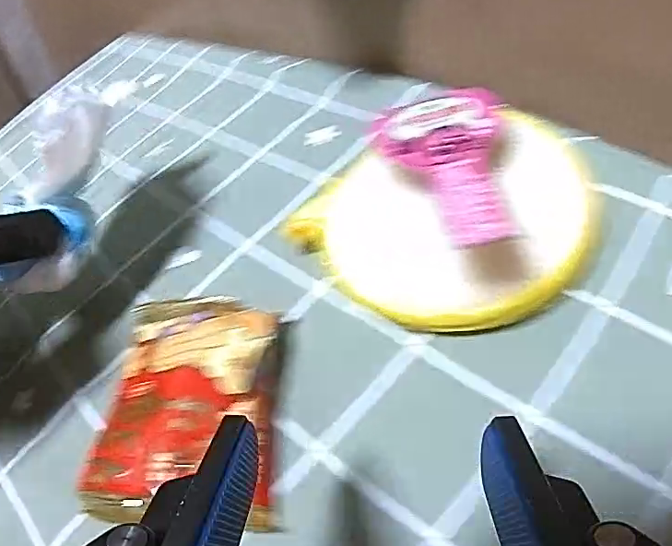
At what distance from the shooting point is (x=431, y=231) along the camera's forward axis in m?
0.203

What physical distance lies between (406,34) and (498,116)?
101 millimetres

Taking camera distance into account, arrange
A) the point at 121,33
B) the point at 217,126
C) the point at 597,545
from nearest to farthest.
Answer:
the point at 597,545 < the point at 217,126 < the point at 121,33

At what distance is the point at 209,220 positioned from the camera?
10.63 inches

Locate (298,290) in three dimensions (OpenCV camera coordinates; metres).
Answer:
(-0.015, 0.007, 0.225)

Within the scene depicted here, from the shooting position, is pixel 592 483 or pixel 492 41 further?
pixel 492 41

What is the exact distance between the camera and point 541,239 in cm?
19.1

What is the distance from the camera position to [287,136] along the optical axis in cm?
30.1

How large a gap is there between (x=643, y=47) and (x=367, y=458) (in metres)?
0.189

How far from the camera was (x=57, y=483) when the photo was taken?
0.189 m

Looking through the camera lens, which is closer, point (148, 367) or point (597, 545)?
point (597, 545)

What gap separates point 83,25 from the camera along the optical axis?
1.896 ft

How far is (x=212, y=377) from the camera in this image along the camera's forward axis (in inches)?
7.49

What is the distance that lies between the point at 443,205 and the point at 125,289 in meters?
0.153

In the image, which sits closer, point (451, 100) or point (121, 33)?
point (451, 100)

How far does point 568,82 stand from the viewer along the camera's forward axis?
23.0 centimetres

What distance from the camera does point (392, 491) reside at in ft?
0.529

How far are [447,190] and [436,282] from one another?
3.2cm

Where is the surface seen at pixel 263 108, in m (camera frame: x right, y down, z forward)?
(-0.044, -0.098, 0.327)

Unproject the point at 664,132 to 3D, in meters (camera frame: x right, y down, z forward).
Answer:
(0.140, -0.061, 0.209)

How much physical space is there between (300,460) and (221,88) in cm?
26.9

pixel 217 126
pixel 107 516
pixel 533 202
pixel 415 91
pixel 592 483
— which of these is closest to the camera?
pixel 592 483

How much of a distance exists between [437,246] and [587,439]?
0.085 m
